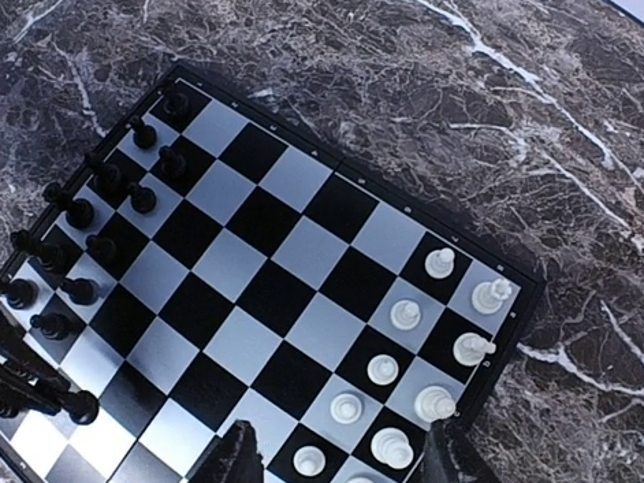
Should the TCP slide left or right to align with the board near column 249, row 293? Left
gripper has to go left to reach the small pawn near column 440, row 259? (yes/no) No
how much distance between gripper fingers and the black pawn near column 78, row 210 About 9.1 inches
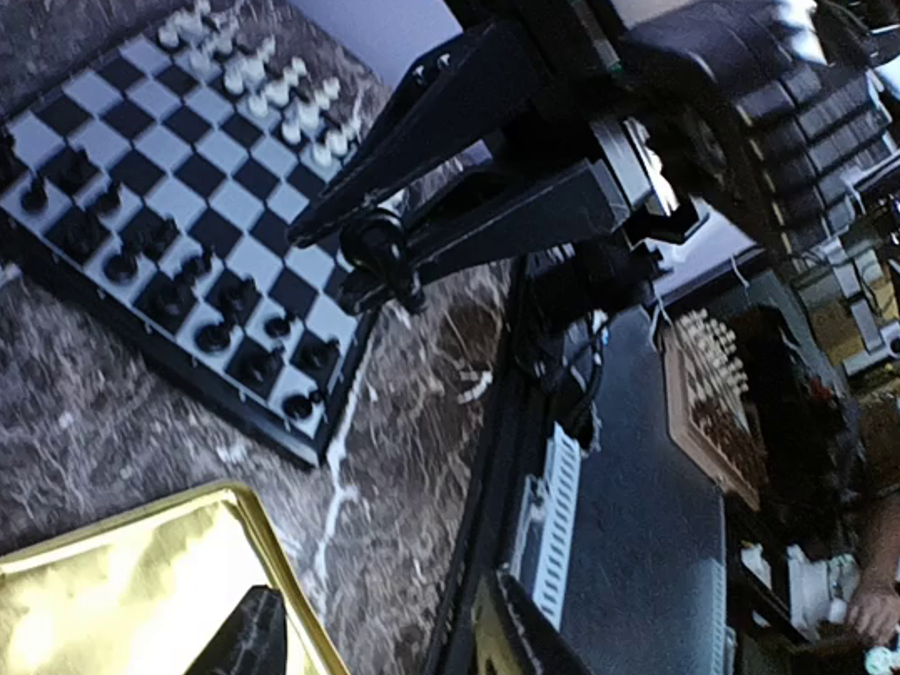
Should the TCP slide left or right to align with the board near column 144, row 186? Left
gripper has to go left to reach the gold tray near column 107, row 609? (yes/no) Yes
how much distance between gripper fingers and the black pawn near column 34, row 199 About 11.1 inches
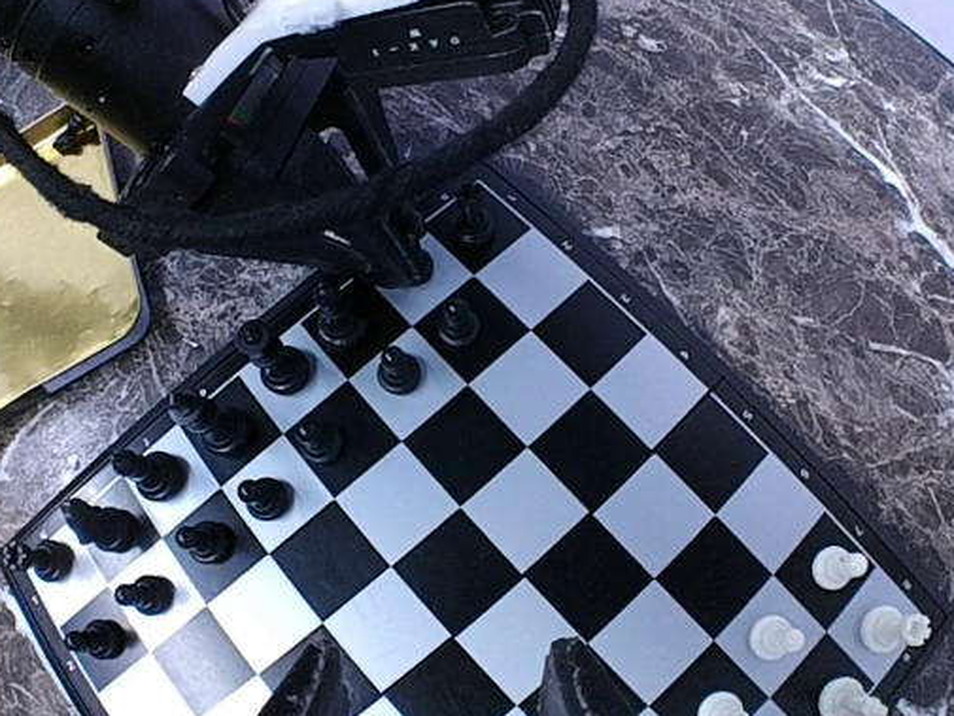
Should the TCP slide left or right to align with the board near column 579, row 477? Right
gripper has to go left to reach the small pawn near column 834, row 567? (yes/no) No
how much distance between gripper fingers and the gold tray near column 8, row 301 About 12.2 inches
